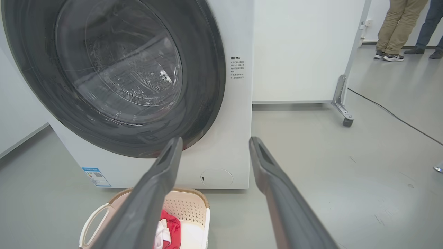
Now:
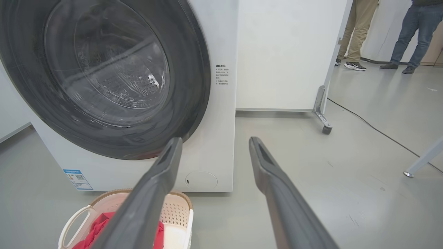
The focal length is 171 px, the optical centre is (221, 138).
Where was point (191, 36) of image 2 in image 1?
[203, 28]
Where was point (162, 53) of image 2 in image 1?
[173, 47]
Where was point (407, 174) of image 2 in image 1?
[438, 169]
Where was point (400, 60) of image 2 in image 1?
[427, 44]
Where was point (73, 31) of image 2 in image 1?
[83, 29]
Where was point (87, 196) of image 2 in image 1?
[106, 193]
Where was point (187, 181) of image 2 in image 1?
[202, 178]
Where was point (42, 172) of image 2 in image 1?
[63, 169]
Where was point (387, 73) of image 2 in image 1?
[412, 58]
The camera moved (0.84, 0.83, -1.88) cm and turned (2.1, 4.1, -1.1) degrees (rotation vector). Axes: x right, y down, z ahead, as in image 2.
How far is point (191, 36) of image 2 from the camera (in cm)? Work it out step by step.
Same point in image 1: (203, 28)
Lens distortion: small
Without the rotation = (203, 28) rotated by (-2.1, -4.1, 1.1) degrees = (193, 35)
Shift in x = 193 - 191 = 2 px, too small to triangulate
Depth by eye ≈ 33.9 cm
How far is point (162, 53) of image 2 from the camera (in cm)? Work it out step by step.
Same point in image 1: (173, 47)
Lens distortion: small
Without the rotation = (173, 47) rotated by (-2.1, -4.1, 1.1) degrees = (162, 52)
Shift in y = 52 - 53 = -1 px, too small to triangulate
Depth by eye ≈ 38.1 cm
